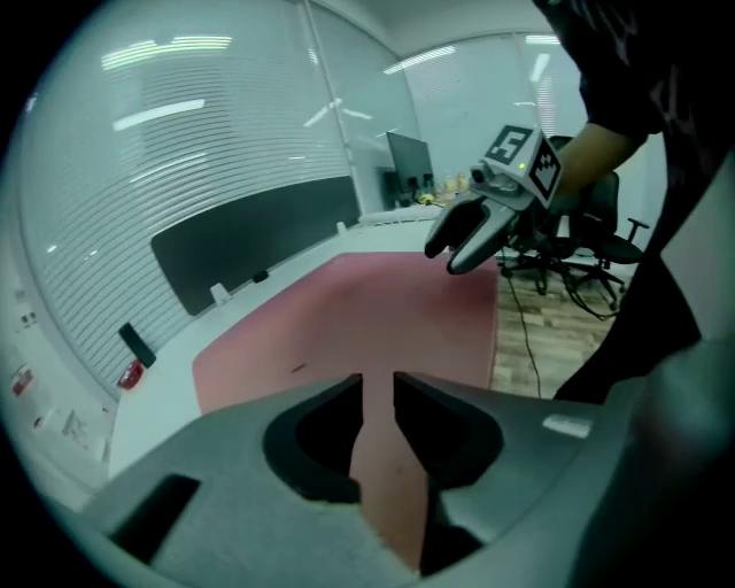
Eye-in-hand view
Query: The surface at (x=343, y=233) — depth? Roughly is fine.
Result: around 74 cm
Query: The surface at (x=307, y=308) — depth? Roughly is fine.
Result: around 27 cm
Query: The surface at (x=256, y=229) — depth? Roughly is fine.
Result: around 46 cm
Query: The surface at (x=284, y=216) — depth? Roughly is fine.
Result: around 52 cm
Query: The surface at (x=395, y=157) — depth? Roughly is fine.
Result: around 81 cm
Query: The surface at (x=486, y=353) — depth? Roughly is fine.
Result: around 13 cm
